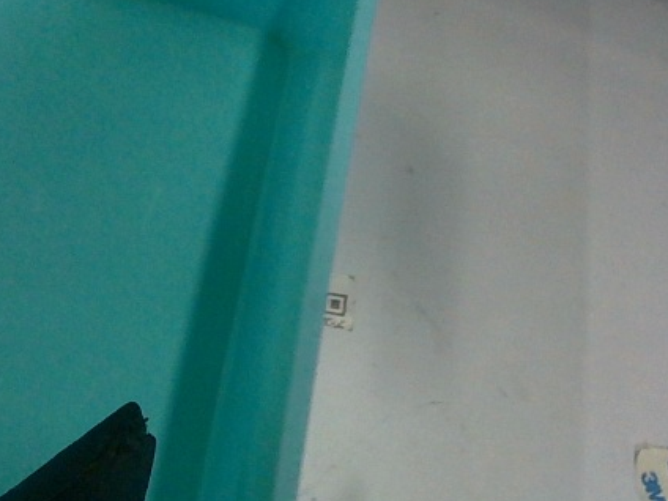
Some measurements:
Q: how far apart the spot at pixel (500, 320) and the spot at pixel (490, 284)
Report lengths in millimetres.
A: 14
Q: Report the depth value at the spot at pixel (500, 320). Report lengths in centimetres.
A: 23.2
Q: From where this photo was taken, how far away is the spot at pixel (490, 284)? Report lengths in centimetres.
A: 23.6
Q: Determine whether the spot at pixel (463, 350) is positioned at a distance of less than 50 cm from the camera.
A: Yes
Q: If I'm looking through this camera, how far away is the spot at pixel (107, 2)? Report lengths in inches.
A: 9.3
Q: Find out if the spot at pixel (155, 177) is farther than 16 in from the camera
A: No
